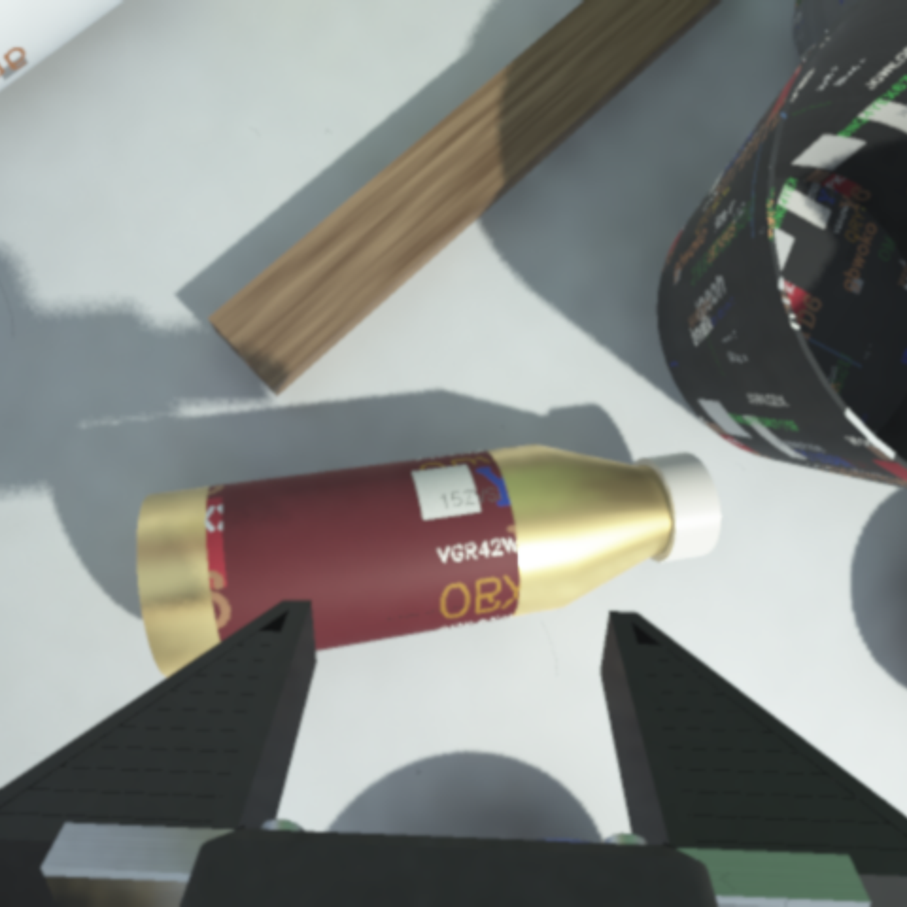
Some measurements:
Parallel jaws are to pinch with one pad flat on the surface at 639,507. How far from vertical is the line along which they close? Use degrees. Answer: 20
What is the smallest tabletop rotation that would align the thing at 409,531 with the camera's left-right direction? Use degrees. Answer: 8
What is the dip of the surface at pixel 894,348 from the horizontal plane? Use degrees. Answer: 0
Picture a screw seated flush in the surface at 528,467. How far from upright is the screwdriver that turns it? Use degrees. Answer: 47
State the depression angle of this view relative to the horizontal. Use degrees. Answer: 79
